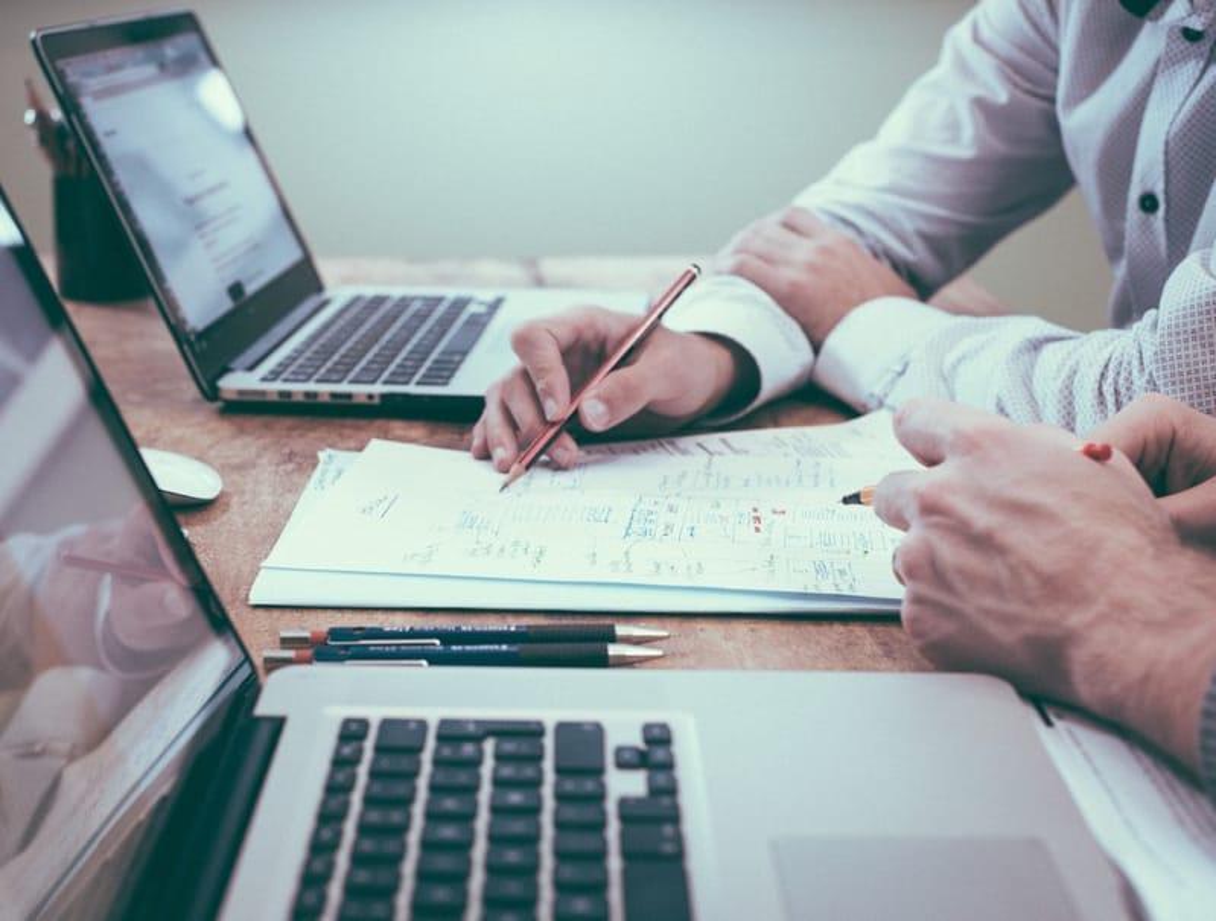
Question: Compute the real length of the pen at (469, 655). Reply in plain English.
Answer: That's around 5.6 in.

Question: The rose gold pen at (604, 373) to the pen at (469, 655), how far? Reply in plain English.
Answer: It's about 7.9 in.

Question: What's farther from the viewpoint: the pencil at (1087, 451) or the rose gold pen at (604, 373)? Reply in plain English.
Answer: Looks like the rose gold pen.

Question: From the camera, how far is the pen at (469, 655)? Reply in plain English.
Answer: Depth: 21.6 in.

